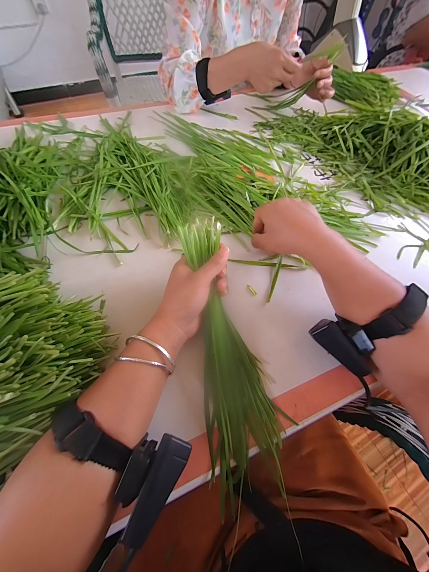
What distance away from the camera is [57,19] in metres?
1.650

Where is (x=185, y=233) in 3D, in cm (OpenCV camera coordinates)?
(-3.5, -6.5, 26.7)

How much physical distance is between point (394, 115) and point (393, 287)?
48.8 cm

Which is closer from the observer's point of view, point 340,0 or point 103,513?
point 103,513

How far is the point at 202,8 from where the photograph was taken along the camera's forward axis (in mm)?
489

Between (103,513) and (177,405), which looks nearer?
(103,513)

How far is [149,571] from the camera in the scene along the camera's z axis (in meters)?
0.317

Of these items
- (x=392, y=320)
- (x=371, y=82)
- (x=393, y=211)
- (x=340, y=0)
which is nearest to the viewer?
(x=392, y=320)

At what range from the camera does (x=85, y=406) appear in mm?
192

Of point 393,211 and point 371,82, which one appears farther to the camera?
point 371,82

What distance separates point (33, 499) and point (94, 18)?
1.936 m

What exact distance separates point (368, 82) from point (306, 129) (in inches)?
11.72

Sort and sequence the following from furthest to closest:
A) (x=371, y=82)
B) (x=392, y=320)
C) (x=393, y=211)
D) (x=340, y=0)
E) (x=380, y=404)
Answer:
1. (x=340, y=0)
2. (x=371, y=82)
3. (x=393, y=211)
4. (x=380, y=404)
5. (x=392, y=320)

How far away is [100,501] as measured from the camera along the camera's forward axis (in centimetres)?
16.4

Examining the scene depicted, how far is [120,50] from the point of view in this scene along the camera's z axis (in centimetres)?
134.3

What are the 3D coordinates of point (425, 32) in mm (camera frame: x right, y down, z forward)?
(870, -1046, 895)

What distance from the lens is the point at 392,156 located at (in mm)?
446

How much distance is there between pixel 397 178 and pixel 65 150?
67.8 centimetres

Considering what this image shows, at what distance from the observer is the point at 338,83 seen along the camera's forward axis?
63.9 cm

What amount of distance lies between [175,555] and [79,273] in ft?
1.448

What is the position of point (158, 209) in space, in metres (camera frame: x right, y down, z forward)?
(-0.095, -0.130, 0.368)

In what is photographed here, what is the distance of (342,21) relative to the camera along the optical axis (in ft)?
4.430

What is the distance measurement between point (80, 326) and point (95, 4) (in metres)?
1.864
